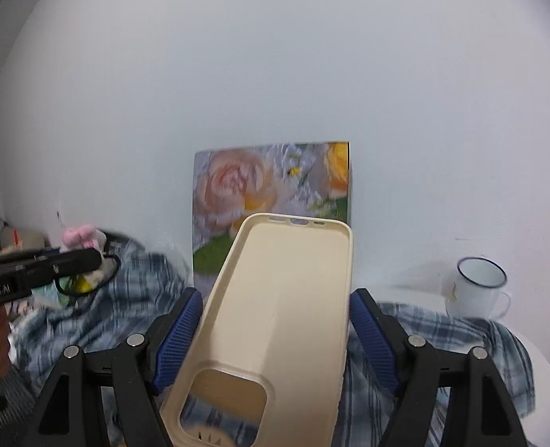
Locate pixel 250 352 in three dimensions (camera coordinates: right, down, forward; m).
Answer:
(-0.011, 0.058, 0.097)

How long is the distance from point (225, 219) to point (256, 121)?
0.639 ft

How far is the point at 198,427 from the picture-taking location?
203 millimetres

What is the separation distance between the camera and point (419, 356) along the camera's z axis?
0.197 feet

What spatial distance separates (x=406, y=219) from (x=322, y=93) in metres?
0.283

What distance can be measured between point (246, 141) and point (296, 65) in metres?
0.179

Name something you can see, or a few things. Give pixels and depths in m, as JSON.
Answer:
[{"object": "plush toy", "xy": [80, 236], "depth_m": 0.133}, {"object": "white enamel mug", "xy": [476, 287], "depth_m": 0.279}, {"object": "cloth", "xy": [444, 343], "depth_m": 0.272}, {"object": "phone case", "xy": [274, 327], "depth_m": 0.105}]

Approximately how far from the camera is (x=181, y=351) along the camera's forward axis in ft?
0.256

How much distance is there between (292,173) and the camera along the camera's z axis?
0.393 m

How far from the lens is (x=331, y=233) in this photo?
143mm

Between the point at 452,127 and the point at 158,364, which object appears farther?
the point at 452,127

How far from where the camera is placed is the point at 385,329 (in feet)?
0.251

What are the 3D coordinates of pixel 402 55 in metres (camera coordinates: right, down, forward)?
(0.233, -0.308, 0.321)

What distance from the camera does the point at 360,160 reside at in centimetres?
41.0

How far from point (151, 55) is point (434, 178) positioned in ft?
2.263

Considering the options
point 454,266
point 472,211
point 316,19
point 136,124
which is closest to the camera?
point 316,19

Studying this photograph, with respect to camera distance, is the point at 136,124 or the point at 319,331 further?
the point at 136,124

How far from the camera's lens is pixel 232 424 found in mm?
214
